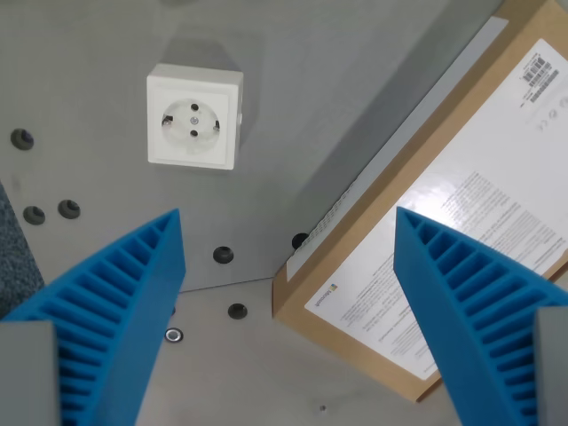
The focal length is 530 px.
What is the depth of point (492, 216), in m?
0.391
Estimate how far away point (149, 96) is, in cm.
36.6
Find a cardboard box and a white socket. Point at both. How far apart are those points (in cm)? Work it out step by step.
Cardboard box: at (474, 161), depth ≈ 37.3 cm
White socket: at (193, 102), depth ≈ 38.0 cm
Gap across the image ≈ 20.0 cm
Depth gap = 38.0 - 37.3 = 0.7 cm
Total distance = sqrt(gap across the image^2 + depth gap^2) = sqrt(20.0^2 + 0.7^2) = 20.0 cm
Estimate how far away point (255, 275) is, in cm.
48.0
